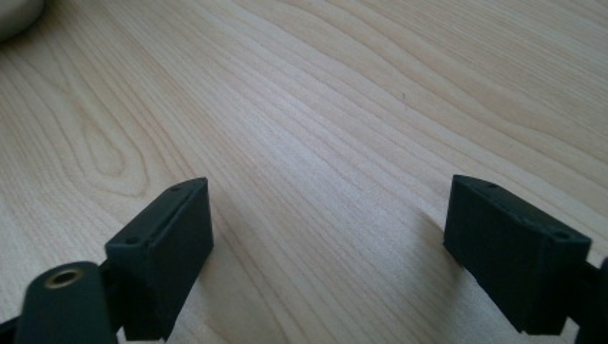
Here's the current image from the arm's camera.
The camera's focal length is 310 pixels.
What's the camera depth reading for pixel (198, 201)?
[A] 6 inches
[B] 3 inches
Answer:
B
camera to pixel (174, 242) distance pls
[A] 5 inches
[B] 3 inches
Answer:
B
How far into the scene is pixel (396, 323), counting from the camera?
[A] 2 inches
[B] 4 inches
[C] 1 inch
Answer:
B
